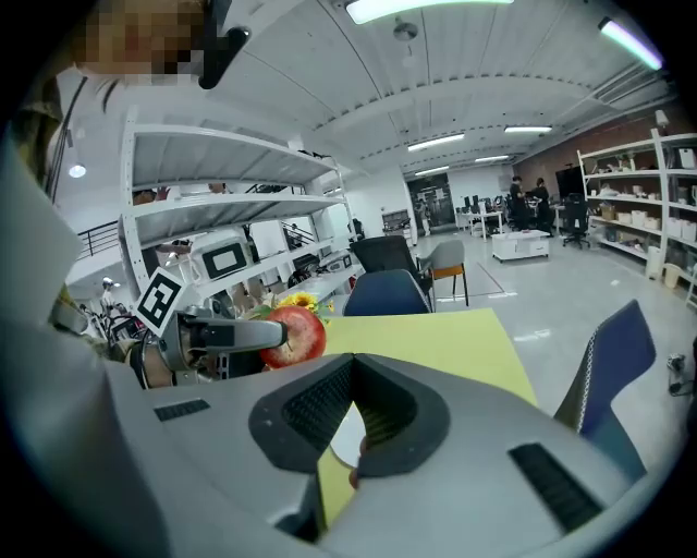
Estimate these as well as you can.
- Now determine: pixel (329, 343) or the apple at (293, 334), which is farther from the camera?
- It would be pixel (329, 343).
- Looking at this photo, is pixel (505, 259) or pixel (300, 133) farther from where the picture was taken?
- Pixel (505, 259) is more distant.
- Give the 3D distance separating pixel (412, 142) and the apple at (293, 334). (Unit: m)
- ~4.69m
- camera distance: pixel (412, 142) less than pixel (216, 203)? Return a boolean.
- false
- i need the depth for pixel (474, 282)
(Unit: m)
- Maybe 2.02m.
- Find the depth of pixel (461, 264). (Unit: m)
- Somewhere near 1.45m.
